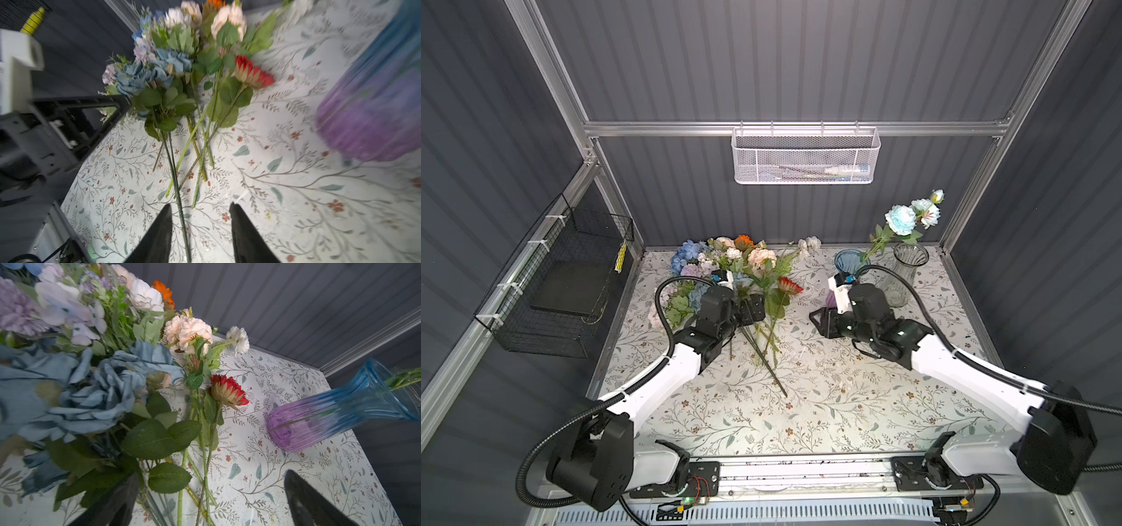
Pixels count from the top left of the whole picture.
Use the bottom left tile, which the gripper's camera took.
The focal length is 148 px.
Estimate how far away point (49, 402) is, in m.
0.10
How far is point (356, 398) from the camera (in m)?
0.23
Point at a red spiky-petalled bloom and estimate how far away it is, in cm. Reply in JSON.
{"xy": [227, 393], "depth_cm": 29.4}
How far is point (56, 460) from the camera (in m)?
0.12
